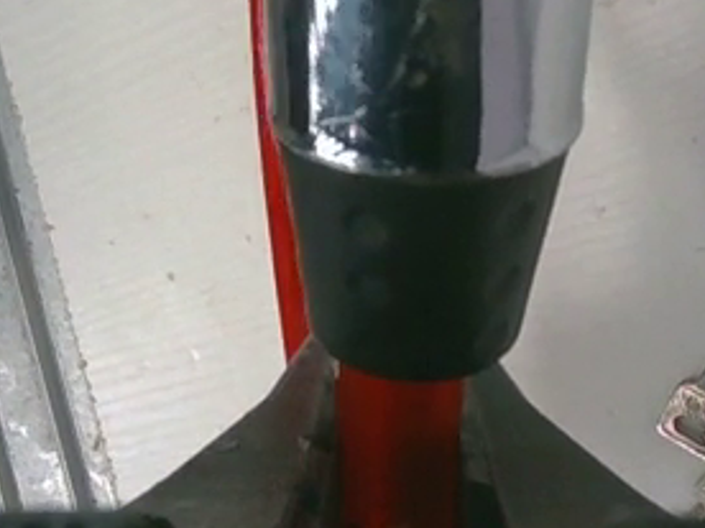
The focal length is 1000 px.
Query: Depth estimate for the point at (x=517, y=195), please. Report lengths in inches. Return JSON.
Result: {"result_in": 3.3}
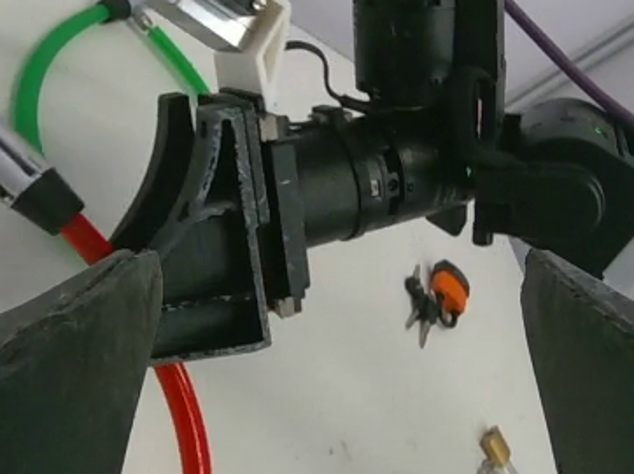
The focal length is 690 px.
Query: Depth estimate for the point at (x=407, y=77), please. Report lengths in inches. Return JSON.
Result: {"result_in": 11.9}
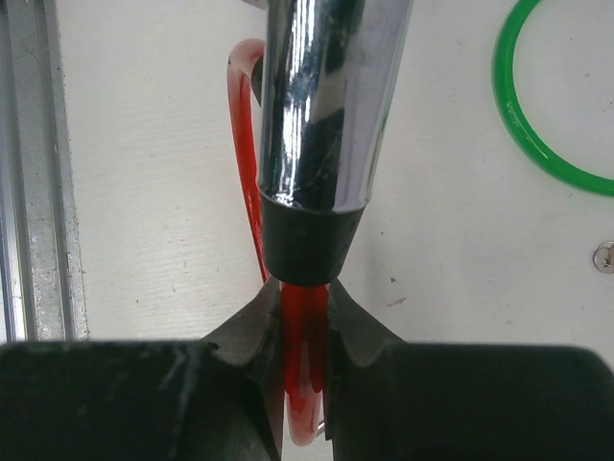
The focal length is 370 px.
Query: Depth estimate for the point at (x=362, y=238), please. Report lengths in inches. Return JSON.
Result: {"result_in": 10.9}
